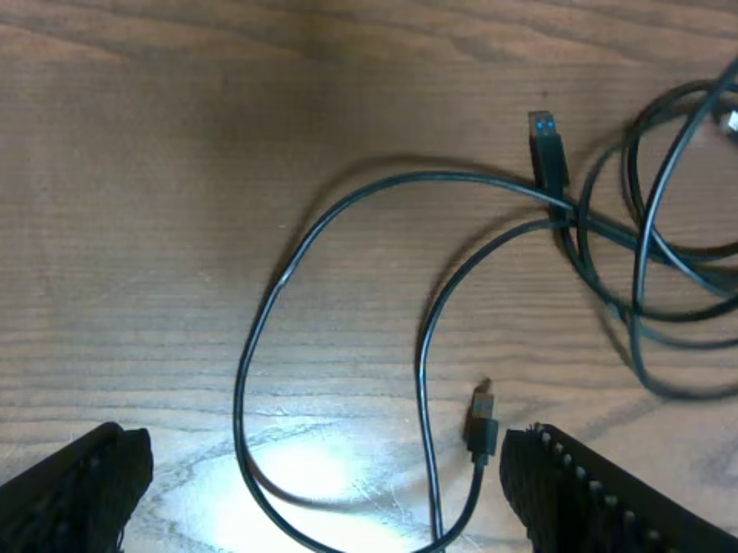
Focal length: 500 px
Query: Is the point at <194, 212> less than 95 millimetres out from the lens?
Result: No
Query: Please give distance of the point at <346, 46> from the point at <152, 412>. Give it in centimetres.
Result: 20.4 centimetres
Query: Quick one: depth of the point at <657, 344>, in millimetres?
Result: 285 millimetres
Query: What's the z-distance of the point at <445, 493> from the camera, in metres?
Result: 0.260 metres
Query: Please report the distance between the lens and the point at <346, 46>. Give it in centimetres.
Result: 25.1 centimetres
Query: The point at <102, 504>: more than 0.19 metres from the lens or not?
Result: No
